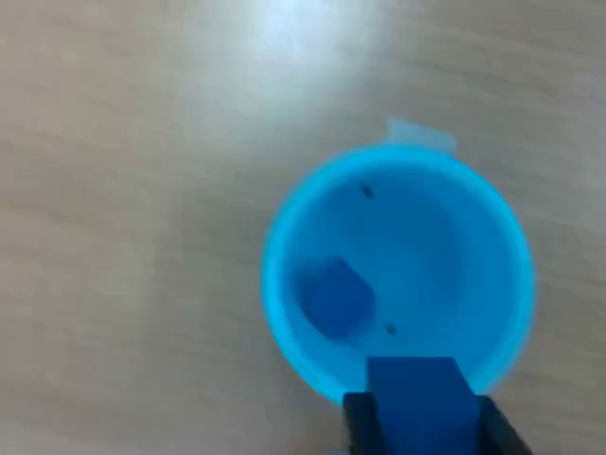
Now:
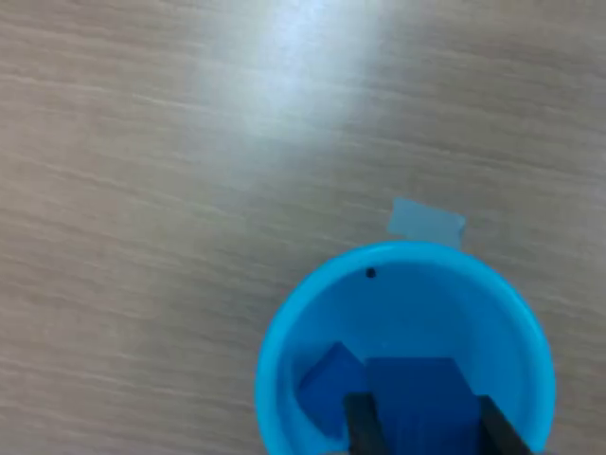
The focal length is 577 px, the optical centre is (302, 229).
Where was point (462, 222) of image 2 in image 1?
[453, 140]
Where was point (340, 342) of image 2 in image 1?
[340, 257]
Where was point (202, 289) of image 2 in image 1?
[205, 206]
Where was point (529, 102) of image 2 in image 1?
[520, 22]
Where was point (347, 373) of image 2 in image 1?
[342, 280]
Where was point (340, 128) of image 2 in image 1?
[337, 48]
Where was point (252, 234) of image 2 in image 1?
[252, 153]
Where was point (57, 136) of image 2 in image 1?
[61, 57]
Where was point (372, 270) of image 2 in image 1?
[368, 188]
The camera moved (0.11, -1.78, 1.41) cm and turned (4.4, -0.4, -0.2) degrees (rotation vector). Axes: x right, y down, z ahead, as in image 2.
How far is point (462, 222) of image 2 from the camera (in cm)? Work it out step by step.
Same point in image 1: (453, 140)
Lens distortion: small
With the camera's turn undone = (453, 140) rotated by (-4.4, 0.4, 0.2) degrees = (456, 185)
Disparity in y = 185 − 222 = -37 px
Pixels from centre = 185 − 229 = -44 px
Depth = (focal length × move down − pixels from centre × move ahead) / disparity = (577 × (-1.78) − (-44) × 1.41) / (-37) = (-1027.06 − (-62.04)) / (-37) = -965.02 / (-37) = 26.1 cm
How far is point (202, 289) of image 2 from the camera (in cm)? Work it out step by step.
Same point in image 1: (205, 206)
Lens distortion: small
With the camera's turn undone = (205, 206) rotated by (-4.4, 0.4, 0.2) degrees = (209, 250)
Disparity in y = 250 − 289 = -39 px
Pixels from centre = 250 − 229 = 21 px
Depth = (focal length × move down − pixels from centre × move ahead) / disparity = (577 × (-1.78) − 21 × 1.41) / (-39) = (-1027.06 − 29.61) / (-39) = -1056.67 / (-39) = 27.1 cm
